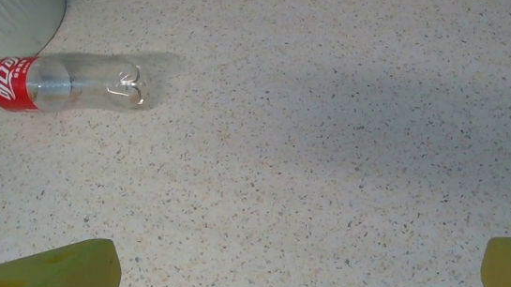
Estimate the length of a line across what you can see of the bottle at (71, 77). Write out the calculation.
Real size ≈ 5.8 cm
Endpoints: (71, 54), (71, 108)
Size in pixels = 108 − 54 = 54 px
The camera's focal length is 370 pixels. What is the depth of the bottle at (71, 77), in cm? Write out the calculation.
Distance from the camera = focal length × real size ÷ size in pixels = 370 × 5.8 ÷ 54 = 39.7 cm
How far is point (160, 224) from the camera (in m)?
0.344
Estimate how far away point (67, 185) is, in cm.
37.6
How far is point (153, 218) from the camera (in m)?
0.348
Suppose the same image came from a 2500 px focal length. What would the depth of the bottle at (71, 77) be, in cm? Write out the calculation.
Distance from the camera = focal length × real size ÷ size in pixels = 2500 × 5.8 ÷ 54 = 268.5 cm
